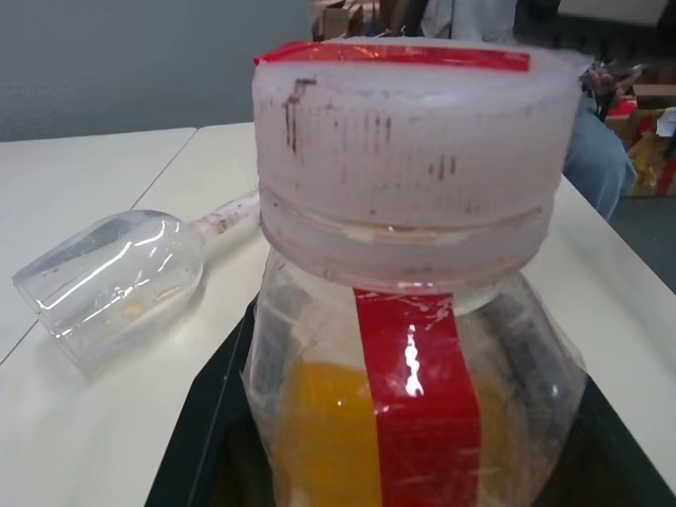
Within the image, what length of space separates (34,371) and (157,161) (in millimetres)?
304

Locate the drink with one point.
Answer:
[318,428]

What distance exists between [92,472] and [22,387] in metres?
0.08

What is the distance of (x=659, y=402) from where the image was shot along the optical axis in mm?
186

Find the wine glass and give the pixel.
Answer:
(111, 277)

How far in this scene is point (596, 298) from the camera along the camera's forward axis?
0.790 ft

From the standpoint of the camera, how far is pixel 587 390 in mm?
68

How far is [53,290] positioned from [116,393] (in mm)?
61

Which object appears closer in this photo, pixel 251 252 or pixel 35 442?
pixel 35 442

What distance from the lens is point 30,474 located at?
18.4 cm

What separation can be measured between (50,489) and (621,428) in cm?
21.6

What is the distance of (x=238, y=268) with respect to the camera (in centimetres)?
29.1

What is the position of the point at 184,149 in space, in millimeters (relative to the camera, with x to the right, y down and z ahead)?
(-190, -132, 506)

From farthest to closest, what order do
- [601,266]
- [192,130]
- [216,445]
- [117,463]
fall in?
[192,130] > [601,266] > [117,463] > [216,445]

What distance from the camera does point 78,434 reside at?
0.20m

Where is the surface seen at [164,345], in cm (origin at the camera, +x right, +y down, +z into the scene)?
(-10.2, 5.1, 24.0)

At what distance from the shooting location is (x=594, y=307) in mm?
235

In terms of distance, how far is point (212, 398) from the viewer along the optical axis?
0.06 meters

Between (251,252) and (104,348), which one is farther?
(251,252)
